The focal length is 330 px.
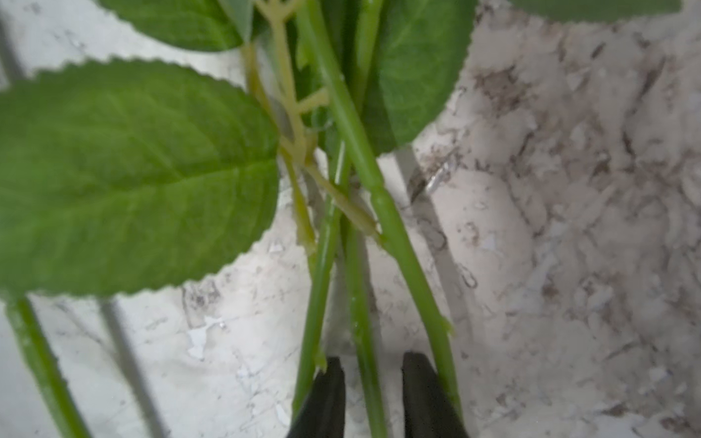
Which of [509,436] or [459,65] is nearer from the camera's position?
[459,65]

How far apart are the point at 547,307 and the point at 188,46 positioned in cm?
11.2

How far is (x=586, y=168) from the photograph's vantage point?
3.31 inches

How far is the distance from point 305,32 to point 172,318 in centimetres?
8.2

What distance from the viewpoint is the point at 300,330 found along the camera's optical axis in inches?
3.97

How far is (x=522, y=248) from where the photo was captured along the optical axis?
0.301 ft

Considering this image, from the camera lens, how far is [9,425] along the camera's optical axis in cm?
11.3

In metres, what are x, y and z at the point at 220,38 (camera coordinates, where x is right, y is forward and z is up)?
(-0.026, 0.066, 0.034)

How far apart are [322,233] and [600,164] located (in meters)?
0.075

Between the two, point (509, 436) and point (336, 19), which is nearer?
point (336, 19)

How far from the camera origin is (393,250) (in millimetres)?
82

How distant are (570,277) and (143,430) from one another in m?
0.138

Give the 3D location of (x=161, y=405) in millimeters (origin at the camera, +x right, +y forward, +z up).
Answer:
(-58, 110, -53)

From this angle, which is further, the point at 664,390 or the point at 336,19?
the point at 664,390

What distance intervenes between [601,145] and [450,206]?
4.2cm

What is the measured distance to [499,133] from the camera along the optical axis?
0.081 metres

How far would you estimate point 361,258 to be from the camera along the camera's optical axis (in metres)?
0.093

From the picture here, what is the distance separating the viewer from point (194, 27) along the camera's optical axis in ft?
0.209

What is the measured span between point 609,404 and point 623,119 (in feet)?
0.284

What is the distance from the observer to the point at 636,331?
0.100 m

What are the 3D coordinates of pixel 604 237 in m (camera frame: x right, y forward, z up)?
(0.072, 0.090, -0.005)
